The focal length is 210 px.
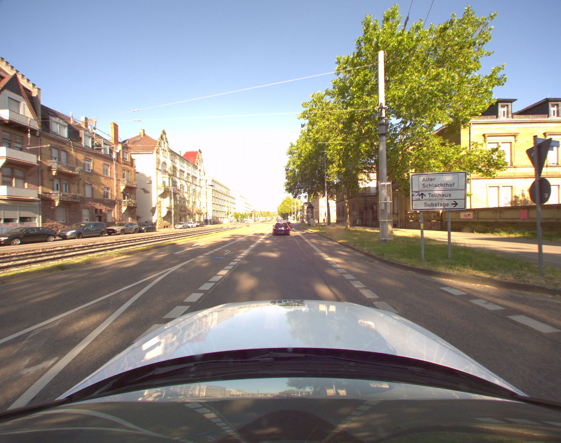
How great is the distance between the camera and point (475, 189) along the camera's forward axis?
1840cm

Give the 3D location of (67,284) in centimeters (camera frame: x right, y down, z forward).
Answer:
(-533, 157, 516)

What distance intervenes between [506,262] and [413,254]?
2366 mm

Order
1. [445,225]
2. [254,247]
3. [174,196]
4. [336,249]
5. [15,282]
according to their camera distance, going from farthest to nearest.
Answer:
[174,196], [445,225], [254,247], [336,249], [15,282]

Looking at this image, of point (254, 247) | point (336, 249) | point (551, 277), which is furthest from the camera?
point (254, 247)

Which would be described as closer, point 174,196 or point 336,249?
point 336,249

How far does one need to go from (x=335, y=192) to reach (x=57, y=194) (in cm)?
4101

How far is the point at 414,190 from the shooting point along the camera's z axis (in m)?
6.94

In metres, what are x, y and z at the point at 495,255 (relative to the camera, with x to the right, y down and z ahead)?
(6.87, 1.14, 6.83)

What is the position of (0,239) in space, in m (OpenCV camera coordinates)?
(-22.25, 1.47, 16.45)

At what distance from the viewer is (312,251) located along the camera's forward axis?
10651 millimetres

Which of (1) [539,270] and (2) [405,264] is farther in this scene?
(2) [405,264]

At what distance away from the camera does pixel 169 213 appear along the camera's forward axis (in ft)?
158

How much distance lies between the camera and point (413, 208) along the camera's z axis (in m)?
6.92

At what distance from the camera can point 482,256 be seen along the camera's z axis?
21.6ft

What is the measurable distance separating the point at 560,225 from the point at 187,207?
63848 mm

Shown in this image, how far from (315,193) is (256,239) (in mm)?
20127

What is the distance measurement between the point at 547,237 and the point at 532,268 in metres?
7.63

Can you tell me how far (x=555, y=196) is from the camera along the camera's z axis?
61.1 ft

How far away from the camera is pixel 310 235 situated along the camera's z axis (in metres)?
21.3

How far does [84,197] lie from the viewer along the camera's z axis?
92.3 feet

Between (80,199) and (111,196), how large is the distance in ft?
17.1
